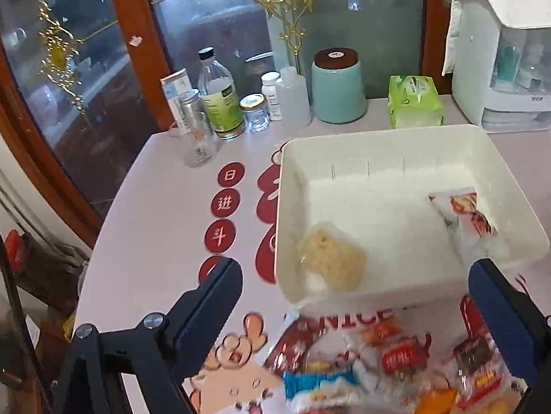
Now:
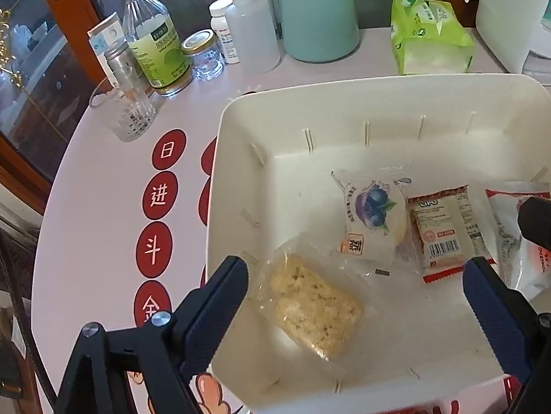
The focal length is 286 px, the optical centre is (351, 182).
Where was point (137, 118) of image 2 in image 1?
[202, 152]
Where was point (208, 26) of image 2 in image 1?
[259, 91]
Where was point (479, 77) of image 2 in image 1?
[442, 129]
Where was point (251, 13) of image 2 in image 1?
[294, 87]
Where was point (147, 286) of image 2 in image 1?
[212, 259]
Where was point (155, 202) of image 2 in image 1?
[221, 207]
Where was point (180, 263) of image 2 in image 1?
[241, 244]
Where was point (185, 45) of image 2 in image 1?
[243, 103]
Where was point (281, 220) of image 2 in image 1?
[314, 218]
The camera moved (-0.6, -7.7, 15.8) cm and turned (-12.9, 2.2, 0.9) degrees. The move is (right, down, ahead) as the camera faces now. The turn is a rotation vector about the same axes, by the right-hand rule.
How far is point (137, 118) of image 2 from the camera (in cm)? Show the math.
In image 1: (202, 152)
Lens distortion: too large to triangulate
Estimated depth ≈ 32.6 cm
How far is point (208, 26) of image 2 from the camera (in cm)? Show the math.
In image 1: (259, 91)
Lens distortion: too large to triangulate
Estimated depth ≈ 37.9 cm
